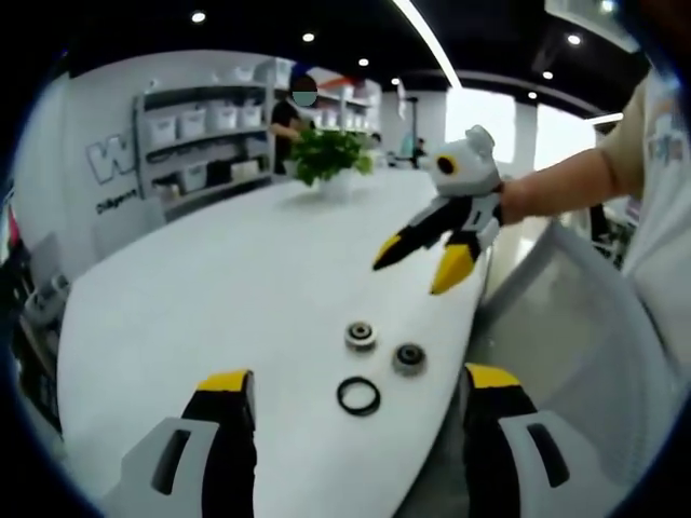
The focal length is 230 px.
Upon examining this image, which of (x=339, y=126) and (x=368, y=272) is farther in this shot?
(x=339, y=126)

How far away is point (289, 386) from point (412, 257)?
14.37 inches

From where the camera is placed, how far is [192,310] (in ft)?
1.11

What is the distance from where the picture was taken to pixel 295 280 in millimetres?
422

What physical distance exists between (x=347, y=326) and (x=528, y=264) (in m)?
0.29

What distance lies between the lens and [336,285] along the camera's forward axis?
40.8 centimetres

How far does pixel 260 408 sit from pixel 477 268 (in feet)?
1.54

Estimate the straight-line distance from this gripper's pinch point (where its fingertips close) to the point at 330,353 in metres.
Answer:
0.17

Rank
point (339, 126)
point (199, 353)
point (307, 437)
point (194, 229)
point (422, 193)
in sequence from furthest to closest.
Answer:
point (339, 126)
point (422, 193)
point (194, 229)
point (199, 353)
point (307, 437)

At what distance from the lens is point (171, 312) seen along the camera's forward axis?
1.075ft

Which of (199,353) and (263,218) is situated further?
(263,218)

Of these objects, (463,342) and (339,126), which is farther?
(339,126)

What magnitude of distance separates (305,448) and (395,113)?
550.6 centimetres

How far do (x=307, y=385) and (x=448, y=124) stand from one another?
546.5cm

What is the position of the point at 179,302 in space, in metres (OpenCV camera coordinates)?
(-0.342, 0.073, 0.353)

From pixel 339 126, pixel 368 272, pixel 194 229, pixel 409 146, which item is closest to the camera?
pixel 368 272

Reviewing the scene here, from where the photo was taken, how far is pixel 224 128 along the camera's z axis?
1.66m

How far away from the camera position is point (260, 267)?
1.529 feet

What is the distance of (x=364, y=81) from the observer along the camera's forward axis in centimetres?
363.1

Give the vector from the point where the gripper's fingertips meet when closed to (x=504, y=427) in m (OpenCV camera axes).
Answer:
(0.046, -0.005, -0.066)

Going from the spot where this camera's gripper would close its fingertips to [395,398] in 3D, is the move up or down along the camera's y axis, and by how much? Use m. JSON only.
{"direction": "down", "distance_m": 0.089}

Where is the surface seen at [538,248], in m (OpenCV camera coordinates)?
(0.266, -0.024, 0.252)

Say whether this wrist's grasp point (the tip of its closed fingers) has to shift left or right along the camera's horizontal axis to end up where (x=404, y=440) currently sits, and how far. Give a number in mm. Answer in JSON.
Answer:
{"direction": "right", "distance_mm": 47}

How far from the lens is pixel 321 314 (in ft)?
1.12

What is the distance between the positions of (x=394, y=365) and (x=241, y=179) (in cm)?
246.0

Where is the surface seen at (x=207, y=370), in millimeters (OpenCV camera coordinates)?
(-195, 140, 238)

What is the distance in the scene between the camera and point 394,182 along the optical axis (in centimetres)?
124.3
